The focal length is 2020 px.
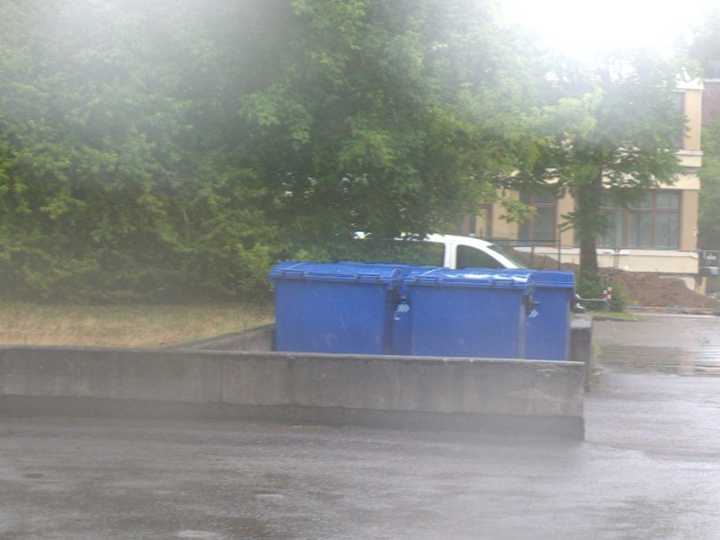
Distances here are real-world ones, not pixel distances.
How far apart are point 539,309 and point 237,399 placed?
5124mm

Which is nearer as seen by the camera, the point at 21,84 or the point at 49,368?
the point at 49,368

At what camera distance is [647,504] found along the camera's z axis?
12.4m

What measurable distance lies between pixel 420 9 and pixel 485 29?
4.48 feet

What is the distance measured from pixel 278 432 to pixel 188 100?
944 cm

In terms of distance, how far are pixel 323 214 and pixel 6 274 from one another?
4630 mm

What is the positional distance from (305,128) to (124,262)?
105 inches

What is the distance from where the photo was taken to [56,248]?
24.0 meters

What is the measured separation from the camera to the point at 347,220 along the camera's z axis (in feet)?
83.1

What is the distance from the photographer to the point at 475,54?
25.4 m

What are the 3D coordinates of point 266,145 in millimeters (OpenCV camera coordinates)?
(-1158, -1522, 25031)

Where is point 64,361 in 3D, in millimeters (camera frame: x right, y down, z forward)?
(-2232, 686, 15340)

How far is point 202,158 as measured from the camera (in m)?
24.4

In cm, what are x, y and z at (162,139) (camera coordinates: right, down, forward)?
(-222, -146, 2277)

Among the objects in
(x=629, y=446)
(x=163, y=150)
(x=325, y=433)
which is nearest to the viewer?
(x=325, y=433)

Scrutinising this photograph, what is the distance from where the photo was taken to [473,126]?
24.2 meters

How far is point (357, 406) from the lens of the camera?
15082mm

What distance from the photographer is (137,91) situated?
23045mm

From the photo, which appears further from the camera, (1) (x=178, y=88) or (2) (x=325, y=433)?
(1) (x=178, y=88)

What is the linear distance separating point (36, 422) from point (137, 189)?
8.46m

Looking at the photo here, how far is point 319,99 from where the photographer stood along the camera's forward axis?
23.9 m

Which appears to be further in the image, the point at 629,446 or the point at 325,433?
the point at 629,446

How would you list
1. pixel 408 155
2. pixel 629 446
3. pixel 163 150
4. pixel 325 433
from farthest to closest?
1. pixel 408 155
2. pixel 163 150
3. pixel 629 446
4. pixel 325 433
